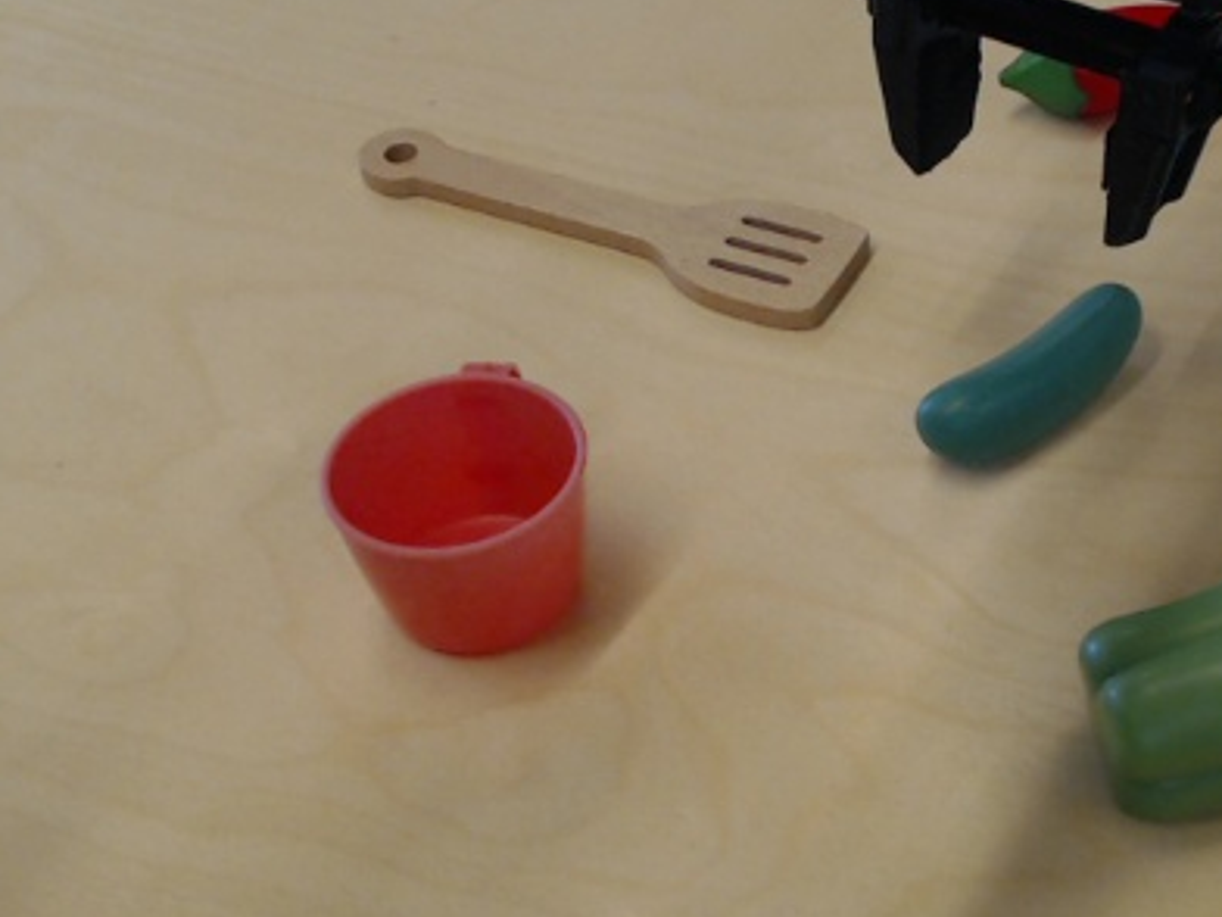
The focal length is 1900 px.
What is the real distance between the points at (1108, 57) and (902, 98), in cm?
5.4
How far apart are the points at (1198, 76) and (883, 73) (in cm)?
7.8
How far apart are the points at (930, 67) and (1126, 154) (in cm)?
5.6
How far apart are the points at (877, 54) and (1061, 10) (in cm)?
4.6
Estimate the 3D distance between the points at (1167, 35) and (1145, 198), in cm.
3.7
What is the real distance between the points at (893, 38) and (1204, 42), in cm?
7.5
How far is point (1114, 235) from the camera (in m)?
0.441
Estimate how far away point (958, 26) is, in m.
0.439
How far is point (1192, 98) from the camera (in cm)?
41.3
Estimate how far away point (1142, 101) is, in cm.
41.1
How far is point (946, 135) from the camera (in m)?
0.469
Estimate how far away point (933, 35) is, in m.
0.442
